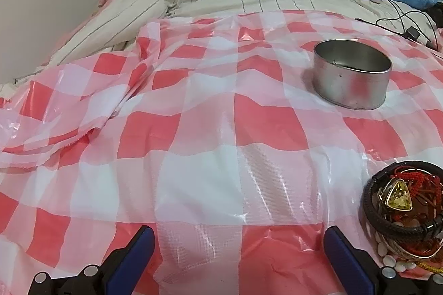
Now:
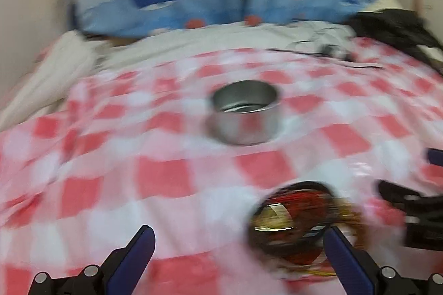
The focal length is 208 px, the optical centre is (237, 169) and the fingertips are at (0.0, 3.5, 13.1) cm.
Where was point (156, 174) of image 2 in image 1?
[258, 119]
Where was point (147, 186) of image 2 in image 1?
[247, 131]
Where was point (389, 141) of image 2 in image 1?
out of view
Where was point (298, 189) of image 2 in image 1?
[418, 168]
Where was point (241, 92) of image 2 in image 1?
[346, 51]
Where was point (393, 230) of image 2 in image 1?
out of view
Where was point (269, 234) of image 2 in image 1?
[390, 212]
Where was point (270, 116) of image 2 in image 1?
[380, 82]
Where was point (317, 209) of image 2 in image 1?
[435, 195]
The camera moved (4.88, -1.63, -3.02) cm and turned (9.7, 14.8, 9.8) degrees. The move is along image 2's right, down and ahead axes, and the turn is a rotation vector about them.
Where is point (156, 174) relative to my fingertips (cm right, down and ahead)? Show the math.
Match in image 1: (258, 119)
Lens distortion: too large to triangulate
Estimated depth ~ 19.3 cm
Right of the camera ~ -7.9 cm
Down from the camera ~ 0.5 cm
From the fingertips = (right, down, depth) - fingertips = (-7.9, 0.5, 19.3) - (0.0, 3.5, 13.1) = (-7.9, -3.0, 6.2) cm
Would closing now pinch that exact spot? no
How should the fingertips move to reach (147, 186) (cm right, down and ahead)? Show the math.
Match in image 1: (247, 131)
Lens distortion: too large to triangulate
Estimated depth ~ 17.9 cm
Right of the camera ~ -8.3 cm
Down from the camera ~ 1.6 cm
From the fingertips = (right, down, depth) - fingertips = (-8.3, 1.6, 17.9) - (0.0, 3.5, 13.1) = (-8.3, -1.9, 4.8) cm
Would closing now pinch that exact spot? no
